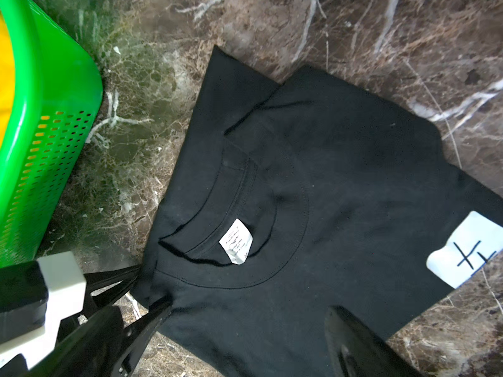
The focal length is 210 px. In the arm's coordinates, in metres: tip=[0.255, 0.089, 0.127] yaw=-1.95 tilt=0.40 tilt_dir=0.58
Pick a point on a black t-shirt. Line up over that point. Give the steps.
Black t-shirt: at (306, 159)
Spot straight below the gripper: (259, 224)
Offset right in the image ≈ 0.034 m
Offset up in the image ≈ 0.057 m
Image right, in the arm's axes = (cos(yaw), sin(yaw)) = (cos(-1.95), sin(-1.95)) = (-0.370, -0.929)
Image up, in the arm's axes = (-sin(yaw), cos(yaw)) = (0.929, -0.370)
Move = offset right · image right + offset up · image up = 0.034 · (-0.370, -0.929) + 0.057 · (0.929, -0.370) = (0.040, -0.053) m
Goal = tip + move = (0.255, 0.089) + (0.040, -0.053) = (0.295, 0.036) m
Length of the move = √(0.040² + (-0.053)²) = 0.066 m
Lined up to begin with (within 0.02 m)? 0.066 ≥ 0.02, so no
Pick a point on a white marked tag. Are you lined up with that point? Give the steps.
White marked tag: at (237, 240)
Spot straight below the gripper: (259, 224)
Offset right in the image ≈ -0.020 m
Offset up in the image ≈ -0.017 m
Image right, in the arm's axes = (cos(yaw), sin(yaw)) = (cos(-1.95), sin(-1.95)) = (-0.370, -0.929)
Image up, in the arm's axes = (-sin(yaw), cos(yaw)) = (0.929, -0.370)
Move = offset right · image right + offset up · image up = -0.020 · (-0.370, -0.929) + (-0.017) · (0.929, -0.370) = (-0.008, 0.025) m
Goal = tip + move = (0.255, 0.089) + (-0.008, 0.025) = (0.247, 0.114) m
Length of the move = √((-0.008)² + 0.025²) = 0.026 m
Lined up (within 0.02 m)? 0.026 ≥ 0.02, so no
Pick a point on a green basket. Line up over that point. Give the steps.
Green basket: at (58, 81)
Spot straight below the gripper: (259, 224)
Offset right in the image ≈ -0.150 m
Offset up in the image ≈ 0.111 m
Image right, in the arm's axes = (cos(yaw), sin(yaw)) = (cos(-1.95), sin(-1.95)) = (-0.370, -0.929)
Image up, in the arm's axes = (-sin(yaw), cos(yaw)) = (0.929, -0.370)
Move = offset right · image right + offset up · image up = -0.150 · (-0.370, -0.929) + 0.111 · (0.929, -0.370) = (0.159, 0.098) m
Goal = tip + move = (0.255, 0.089) + (0.159, 0.098) = (0.414, 0.187) m
Length of the move = √(0.159² + 0.098²) = 0.187 m
Lined up to begin with (within 0.02 m)? 0.187 ≥ 0.02, so no
